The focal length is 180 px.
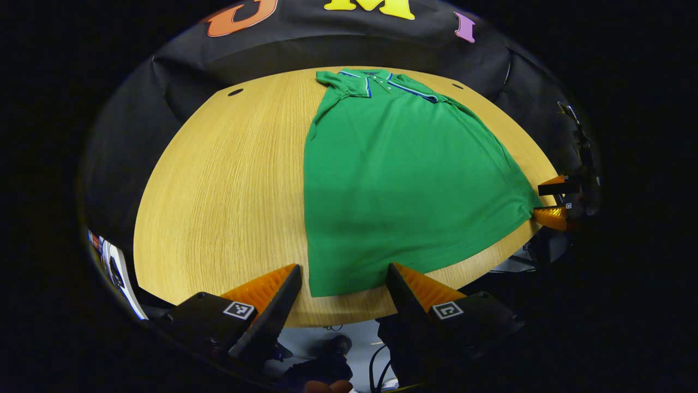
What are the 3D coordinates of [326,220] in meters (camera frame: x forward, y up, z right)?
(0.162, -0.022, -0.019)

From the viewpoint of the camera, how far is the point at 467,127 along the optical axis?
0.243 m

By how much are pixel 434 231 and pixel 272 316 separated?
0.162m

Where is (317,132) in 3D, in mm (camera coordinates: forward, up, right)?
(225, 107, -42)

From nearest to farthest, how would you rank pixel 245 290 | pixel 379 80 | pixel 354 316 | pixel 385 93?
pixel 245 290 < pixel 354 316 < pixel 385 93 < pixel 379 80

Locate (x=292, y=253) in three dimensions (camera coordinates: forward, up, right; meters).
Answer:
(0.148, -0.055, -0.050)

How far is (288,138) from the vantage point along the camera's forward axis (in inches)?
8.71

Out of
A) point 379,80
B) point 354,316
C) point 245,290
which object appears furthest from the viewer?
point 379,80

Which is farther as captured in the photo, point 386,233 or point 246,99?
point 246,99

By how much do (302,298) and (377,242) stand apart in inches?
3.59

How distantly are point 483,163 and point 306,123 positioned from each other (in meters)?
0.283

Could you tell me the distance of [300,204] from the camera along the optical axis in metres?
0.172

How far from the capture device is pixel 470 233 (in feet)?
0.510

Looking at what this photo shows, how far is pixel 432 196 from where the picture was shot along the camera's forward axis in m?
0.175

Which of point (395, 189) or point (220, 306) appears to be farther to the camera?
point (395, 189)

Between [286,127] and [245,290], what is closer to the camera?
[245,290]

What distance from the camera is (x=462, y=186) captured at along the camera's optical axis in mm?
181

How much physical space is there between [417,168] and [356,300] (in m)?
0.173

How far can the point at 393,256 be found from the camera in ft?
0.487

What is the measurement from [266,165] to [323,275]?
0.515ft

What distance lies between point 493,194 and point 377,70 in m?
0.516

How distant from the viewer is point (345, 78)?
325 millimetres

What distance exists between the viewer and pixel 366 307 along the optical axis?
0.127 metres
